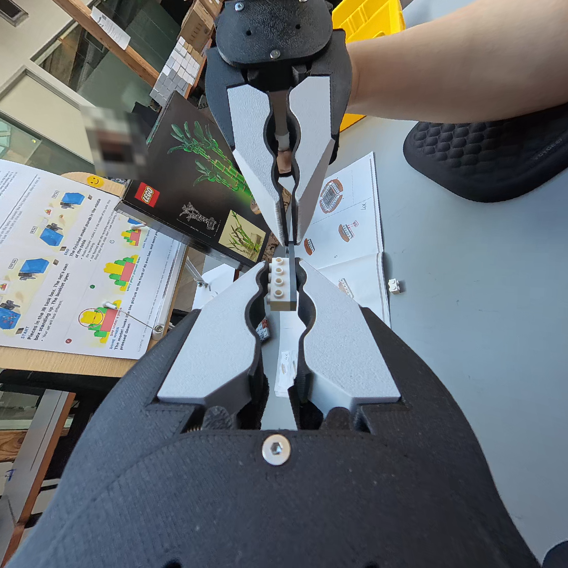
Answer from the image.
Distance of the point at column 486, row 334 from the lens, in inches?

It's 8.8 inches away.

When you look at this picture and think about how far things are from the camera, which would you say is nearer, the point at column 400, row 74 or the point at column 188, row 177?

The point at column 400, row 74, I think.

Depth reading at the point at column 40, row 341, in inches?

The camera is 13.0 inches from the point at column 40, row 341.

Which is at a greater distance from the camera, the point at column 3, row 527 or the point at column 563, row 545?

I'd go with the point at column 3, row 527.

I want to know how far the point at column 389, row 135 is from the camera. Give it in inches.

I'd estimate 15.4 inches.

